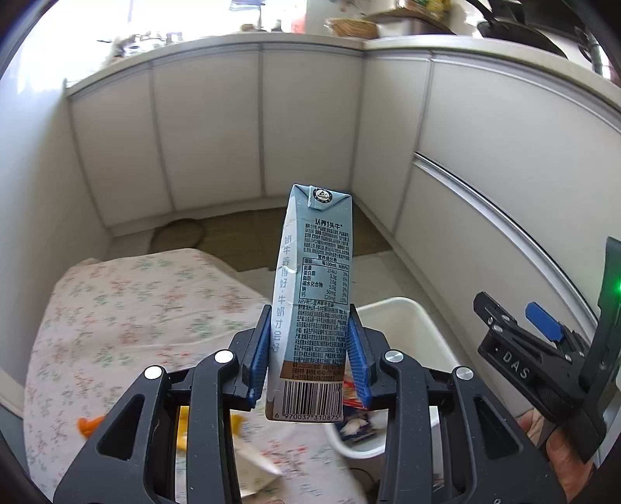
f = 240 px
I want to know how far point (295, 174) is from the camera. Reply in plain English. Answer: Estimated at 0.977m.
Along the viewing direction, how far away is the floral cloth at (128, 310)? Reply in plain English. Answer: Maybe 0.330m.
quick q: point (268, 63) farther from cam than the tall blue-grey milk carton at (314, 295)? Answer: Yes
